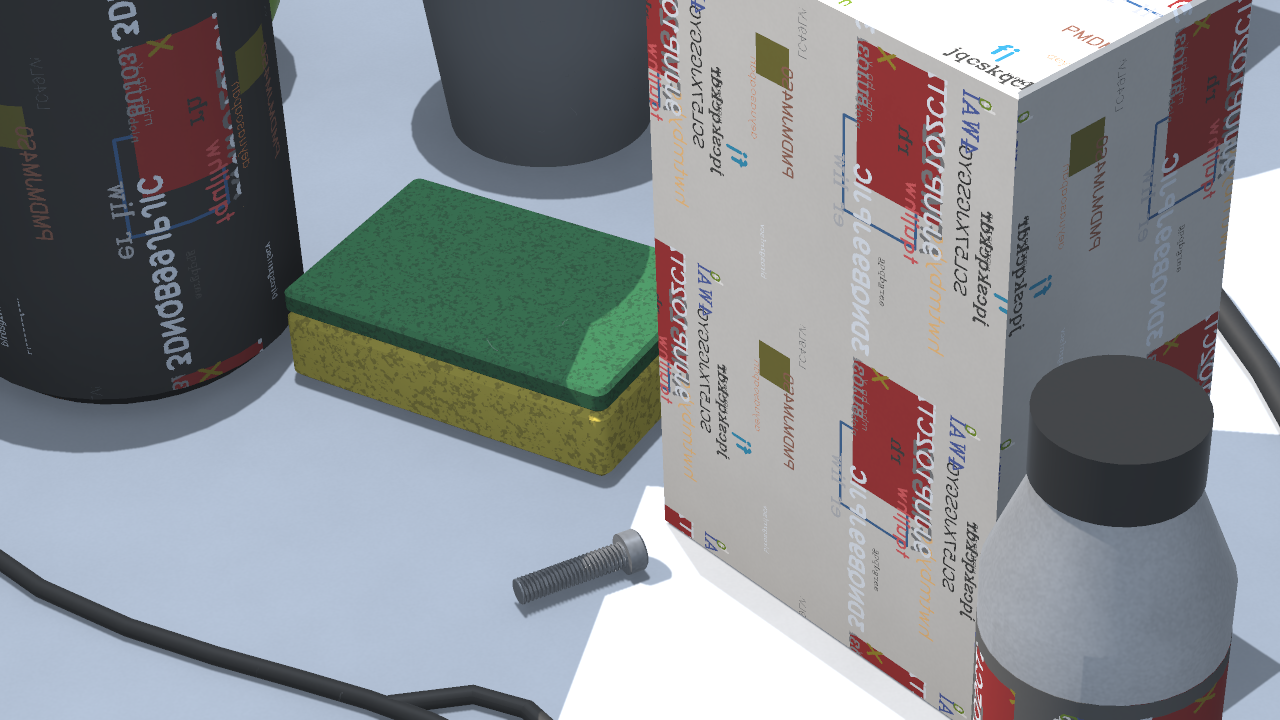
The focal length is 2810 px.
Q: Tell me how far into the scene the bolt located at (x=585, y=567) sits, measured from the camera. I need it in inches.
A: ~23.6 inches.
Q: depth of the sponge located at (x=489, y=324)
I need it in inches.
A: ~25.2 inches.
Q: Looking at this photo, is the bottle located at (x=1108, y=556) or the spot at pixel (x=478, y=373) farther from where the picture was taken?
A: The spot at pixel (x=478, y=373).
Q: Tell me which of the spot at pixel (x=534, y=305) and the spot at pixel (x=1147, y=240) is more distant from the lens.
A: The spot at pixel (x=534, y=305).
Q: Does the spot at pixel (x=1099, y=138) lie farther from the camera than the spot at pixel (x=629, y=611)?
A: No.
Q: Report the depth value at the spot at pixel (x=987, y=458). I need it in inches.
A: ~20.5 inches.
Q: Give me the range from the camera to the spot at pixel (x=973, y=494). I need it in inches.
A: ~20.8 inches.
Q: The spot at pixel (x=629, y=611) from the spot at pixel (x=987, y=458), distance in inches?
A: ~4.2 inches.
